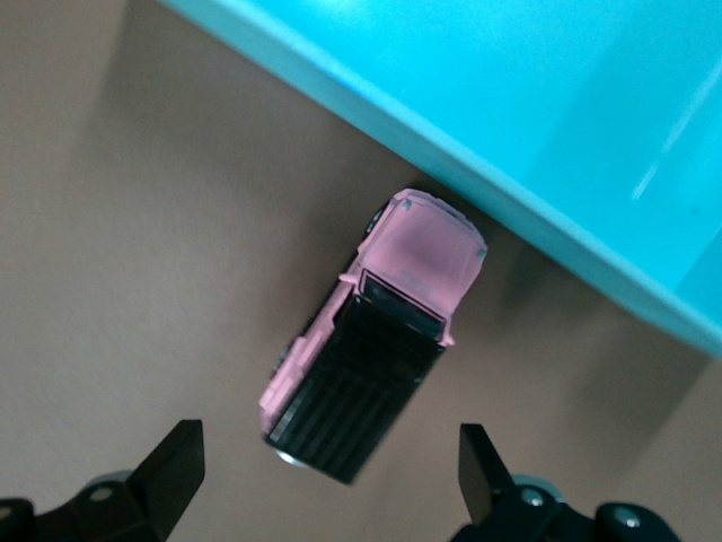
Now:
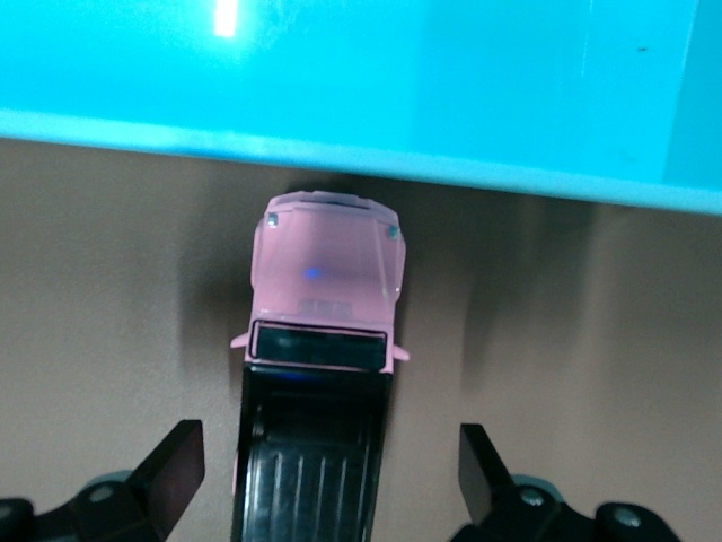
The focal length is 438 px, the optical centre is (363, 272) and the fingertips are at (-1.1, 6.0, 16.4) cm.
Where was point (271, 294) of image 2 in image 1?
[382, 256]
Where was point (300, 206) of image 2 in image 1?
[429, 204]
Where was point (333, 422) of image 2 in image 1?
[396, 362]
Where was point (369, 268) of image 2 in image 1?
[455, 270]
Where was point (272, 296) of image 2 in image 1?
[382, 258]
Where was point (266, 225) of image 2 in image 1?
[401, 206]
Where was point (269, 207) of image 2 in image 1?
[403, 193]
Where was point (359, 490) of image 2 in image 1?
[383, 416]
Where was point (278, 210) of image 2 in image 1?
[412, 200]
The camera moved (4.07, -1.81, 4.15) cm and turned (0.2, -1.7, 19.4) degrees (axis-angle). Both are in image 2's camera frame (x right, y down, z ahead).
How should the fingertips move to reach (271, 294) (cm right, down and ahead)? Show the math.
In image 1: (382, 256)
Lens distortion: small
With the camera's turn undone = (382, 256) rotated by (-0.2, 1.7, -19.4) degrees = (389, 250)
Shift in x = 389 - 271 = 118 px
Pixels from centre = 389 - 363 = 26 px
Depth = (focal length × move right - pixels from centre × move ahead) / shift = (438 × 4.07 - 26 × 4.15) / 118 = (1782.66 - 107.9) / 118 = 1674.76 / 118 = 14.2 cm
Right of the camera = (x - centre x) × depth / focal length = (271 - 363) × 14.2 / 438 = -3.0 cm
Down from the camera = (y - centre y) × depth / focal length = (294 - 272) × 14.2 / 438 = 0.7 cm
Offset = (right, down, depth) - fingertips = (-3.0, 0.7, 14.2) - (-1.1, 6.0, 16.4) = (-1.9, -5.3, -2.2) cm
Between the fingers? no
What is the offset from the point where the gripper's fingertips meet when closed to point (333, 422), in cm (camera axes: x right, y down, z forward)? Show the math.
In image 1: (396, 362)
Lens distortion: small
With the camera's turn undone = (396, 362) rotated by (-0.2, 1.7, -19.4) degrees = (437, 346)
Shift in x = 437 - 333 = 104 px
Pixels from centre = 437 - 363 = 74 px
Depth = (focal length × move right - pixels from centre × move ahead) / shift = (438 × 4.07 - 74 × 4.15) / 104 = (1782.66 - 307.1) / 104 = 1475.56 / 104 = 14.2 cm
Right of the camera = (x - centre x) × depth / focal length = (333 - 363) × 14.2 / 438 = -1.0 cm
Down from the camera = (y - centre y) × depth / focal length = (422 - 272) × 14.2 / 438 = 4.9 cm
Offset = (right, down, depth) - fingertips = (-1.0, 4.9, 14.2) - (-1.1, 6.0, 16.4) = (0.1, -1.1, -2.2) cm
Between the fingers? maybe
